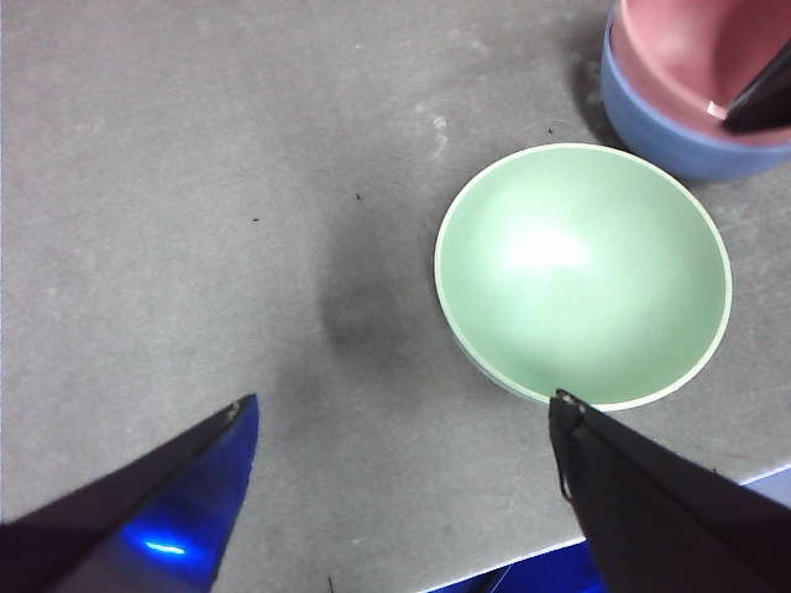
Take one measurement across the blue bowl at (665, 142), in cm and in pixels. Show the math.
Physical span ≈ 10.6 cm
Edge pixels: (600, 73), (751, 173)
Apparent span = sqrt((751 - 600)^2 + (173 - 73)^2) = 181 px
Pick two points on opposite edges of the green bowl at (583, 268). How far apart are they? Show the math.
Physical span ≈ 14.7 cm
Edge pixels: (435, 254), (731, 295)
Apparent span = sqrt((731 - 435)^2 + (295 - 254)^2) = 299 px
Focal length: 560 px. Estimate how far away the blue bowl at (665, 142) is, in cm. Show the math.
Distance = focal length * physical span / apparent span = 560 * 10.6 / 181 = 32.8 cm
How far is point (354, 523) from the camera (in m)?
0.320
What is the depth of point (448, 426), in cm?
33.6
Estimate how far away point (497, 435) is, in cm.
33.3
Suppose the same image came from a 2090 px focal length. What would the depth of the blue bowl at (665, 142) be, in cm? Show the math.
Distance = focal length * physical span / apparent span = 2090 * 10.6 / 181 = 122.4 cm
